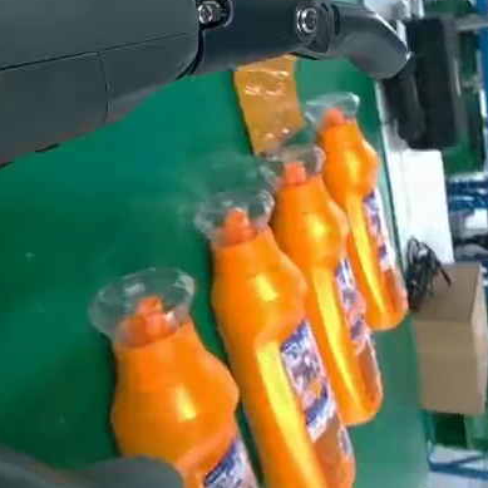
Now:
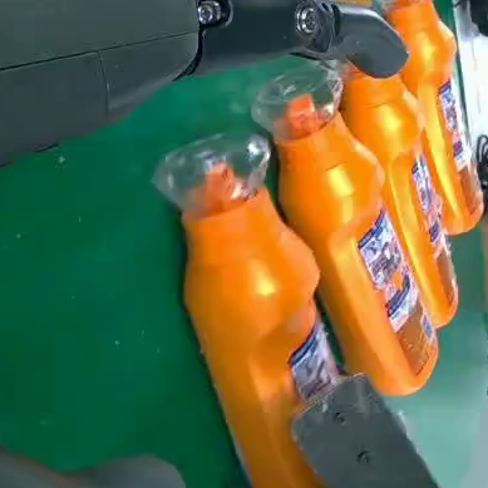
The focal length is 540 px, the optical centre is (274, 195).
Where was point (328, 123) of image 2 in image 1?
[258, 234]
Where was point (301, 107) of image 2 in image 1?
[236, 219]
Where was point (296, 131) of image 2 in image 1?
[231, 238]
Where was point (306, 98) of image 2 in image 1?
[241, 212]
